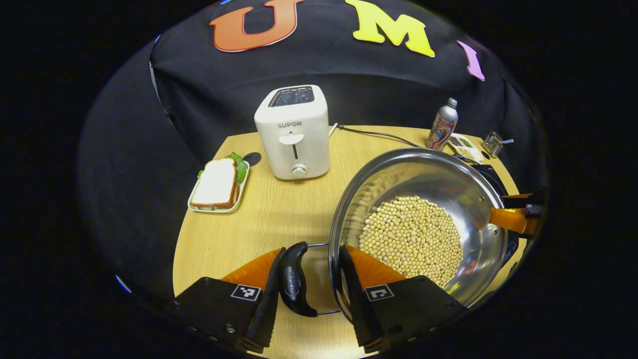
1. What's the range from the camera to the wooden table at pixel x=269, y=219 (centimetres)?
Its depth is about 25.7cm.
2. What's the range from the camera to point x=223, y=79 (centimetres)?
Its depth is about 31.9cm.
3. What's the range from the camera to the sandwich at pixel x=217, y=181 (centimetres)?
Its depth is about 26.9cm.
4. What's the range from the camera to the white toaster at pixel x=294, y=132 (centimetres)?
Its depth is about 21.7cm.
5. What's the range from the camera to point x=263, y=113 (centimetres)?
Its depth is about 20.5cm.
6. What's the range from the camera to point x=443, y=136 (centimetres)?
Its depth is about 29.7cm.
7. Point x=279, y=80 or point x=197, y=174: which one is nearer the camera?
Point x=279, y=80, I think.
